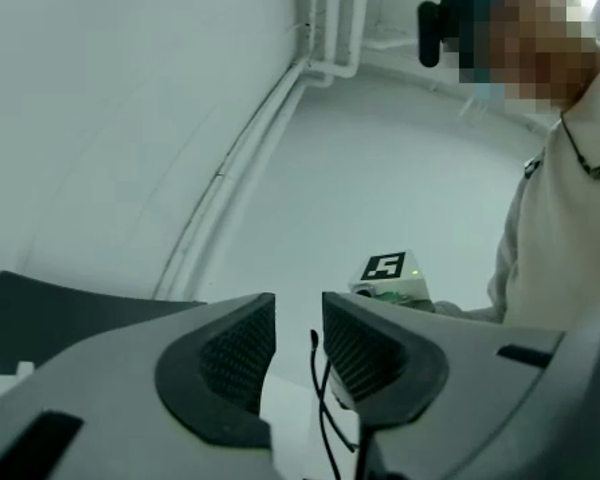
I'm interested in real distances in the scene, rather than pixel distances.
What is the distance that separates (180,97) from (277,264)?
878 millimetres

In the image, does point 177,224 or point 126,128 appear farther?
point 177,224

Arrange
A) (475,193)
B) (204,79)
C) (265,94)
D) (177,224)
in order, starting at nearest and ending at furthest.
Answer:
1. (204,79)
2. (177,224)
3. (265,94)
4. (475,193)

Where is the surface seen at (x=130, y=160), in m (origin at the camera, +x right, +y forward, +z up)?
(-0.499, 0.459, 0.209)

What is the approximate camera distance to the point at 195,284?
0.899 m

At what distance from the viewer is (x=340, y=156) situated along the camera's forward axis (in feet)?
4.281

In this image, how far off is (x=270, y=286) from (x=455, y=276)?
1.085 m

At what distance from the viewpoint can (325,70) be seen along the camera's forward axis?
4.151ft

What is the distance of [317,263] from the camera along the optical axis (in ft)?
3.586

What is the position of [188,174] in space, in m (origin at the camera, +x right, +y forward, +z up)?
(-0.454, 0.727, 0.248)

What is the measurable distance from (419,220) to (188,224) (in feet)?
4.225

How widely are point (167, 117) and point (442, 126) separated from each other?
2.086 meters

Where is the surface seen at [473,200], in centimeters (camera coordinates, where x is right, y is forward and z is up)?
(128.5, 120.5, 23.6)

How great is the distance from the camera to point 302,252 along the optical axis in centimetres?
110.6

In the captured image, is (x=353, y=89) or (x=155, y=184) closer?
(x=155, y=184)

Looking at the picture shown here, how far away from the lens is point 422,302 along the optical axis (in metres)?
0.201

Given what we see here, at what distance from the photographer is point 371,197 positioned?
1.210m

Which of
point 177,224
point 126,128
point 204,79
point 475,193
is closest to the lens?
point 126,128

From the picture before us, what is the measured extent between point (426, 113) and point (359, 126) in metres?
0.792

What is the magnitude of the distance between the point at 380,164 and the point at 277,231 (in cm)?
85.7

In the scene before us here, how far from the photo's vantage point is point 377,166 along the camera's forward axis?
127.9 cm

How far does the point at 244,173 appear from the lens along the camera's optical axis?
44.62 inches

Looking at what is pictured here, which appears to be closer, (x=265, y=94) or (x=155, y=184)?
(x=155, y=184)
